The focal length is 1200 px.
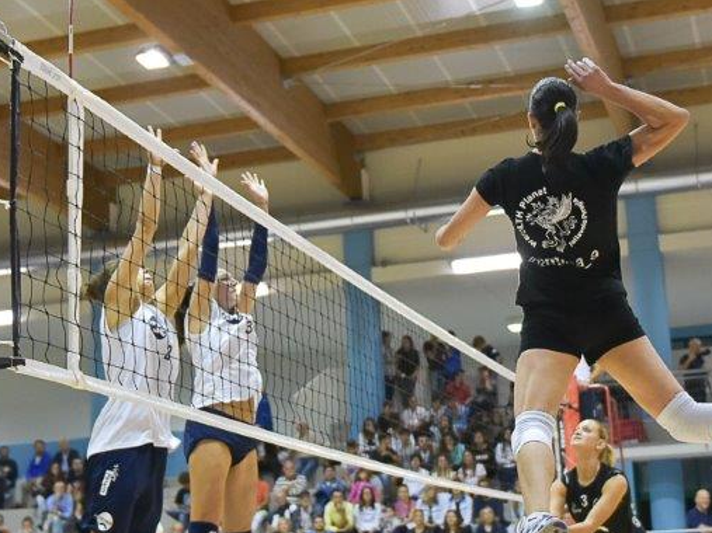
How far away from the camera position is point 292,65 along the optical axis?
1864cm

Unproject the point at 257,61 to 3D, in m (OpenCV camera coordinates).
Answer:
(-1.43, -3.01, 17.82)

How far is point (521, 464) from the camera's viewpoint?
4417mm

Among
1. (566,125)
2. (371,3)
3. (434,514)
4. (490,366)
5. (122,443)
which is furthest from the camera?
(434,514)

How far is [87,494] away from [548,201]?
9.48ft

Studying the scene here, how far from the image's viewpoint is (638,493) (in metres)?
26.3

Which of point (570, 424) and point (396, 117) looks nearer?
point (570, 424)

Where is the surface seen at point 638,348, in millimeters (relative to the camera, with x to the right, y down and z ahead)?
(1077, 313, 4517)

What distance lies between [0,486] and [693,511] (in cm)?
1394

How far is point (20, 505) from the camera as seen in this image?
81.6 feet

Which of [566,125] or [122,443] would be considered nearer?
[566,125]

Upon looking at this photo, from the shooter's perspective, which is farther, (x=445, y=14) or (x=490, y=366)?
(x=445, y=14)

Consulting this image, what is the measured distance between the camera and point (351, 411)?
69.9ft

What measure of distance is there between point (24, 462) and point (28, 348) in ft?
15.2

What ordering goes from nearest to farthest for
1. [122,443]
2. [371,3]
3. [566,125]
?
[566,125]
[122,443]
[371,3]

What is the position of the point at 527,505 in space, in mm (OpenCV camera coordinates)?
(642, 897, 4443)

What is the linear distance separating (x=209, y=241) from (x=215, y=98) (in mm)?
12939

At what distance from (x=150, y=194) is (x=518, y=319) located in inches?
799

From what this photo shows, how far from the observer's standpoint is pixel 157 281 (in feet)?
57.1

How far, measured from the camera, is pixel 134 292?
6.16 metres

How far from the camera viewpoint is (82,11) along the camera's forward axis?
1689 centimetres

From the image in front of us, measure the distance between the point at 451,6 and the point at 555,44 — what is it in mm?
2118

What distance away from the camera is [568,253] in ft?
15.1
